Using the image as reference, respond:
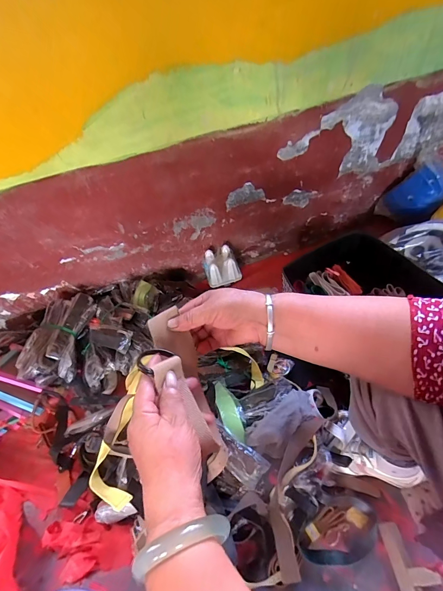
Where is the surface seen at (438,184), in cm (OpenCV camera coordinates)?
(72.9, -37.2, 102.6)

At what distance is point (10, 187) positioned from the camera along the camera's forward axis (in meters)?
0.84

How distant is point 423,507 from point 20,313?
1.28 metres

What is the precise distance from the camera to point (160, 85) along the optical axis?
77.7cm

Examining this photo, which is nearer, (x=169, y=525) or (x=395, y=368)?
(x=169, y=525)

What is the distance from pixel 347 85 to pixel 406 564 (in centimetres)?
112.1

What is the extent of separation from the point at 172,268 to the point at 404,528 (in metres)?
0.97

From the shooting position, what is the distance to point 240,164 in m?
0.95

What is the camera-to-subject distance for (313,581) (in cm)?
58.9

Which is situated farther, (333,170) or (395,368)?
(333,170)

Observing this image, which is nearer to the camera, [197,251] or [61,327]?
[61,327]

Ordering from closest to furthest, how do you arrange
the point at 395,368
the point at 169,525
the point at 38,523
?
the point at 169,525, the point at 395,368, the point at 38,523

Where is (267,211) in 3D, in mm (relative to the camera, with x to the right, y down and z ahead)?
(163, -299, 1089)

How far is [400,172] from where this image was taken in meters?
1.09

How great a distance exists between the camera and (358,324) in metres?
0.32

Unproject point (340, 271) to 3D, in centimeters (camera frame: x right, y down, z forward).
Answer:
(38.1, -7.6, 98.2)

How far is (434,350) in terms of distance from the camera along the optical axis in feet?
0.98

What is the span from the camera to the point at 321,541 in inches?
24.43

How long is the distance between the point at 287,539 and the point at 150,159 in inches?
37.14

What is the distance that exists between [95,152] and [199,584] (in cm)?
91.0

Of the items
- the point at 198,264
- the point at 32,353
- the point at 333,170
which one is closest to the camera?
the point at 32,353

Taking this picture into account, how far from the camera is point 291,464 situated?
23.98 inches

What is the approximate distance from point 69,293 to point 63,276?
0.247 feet
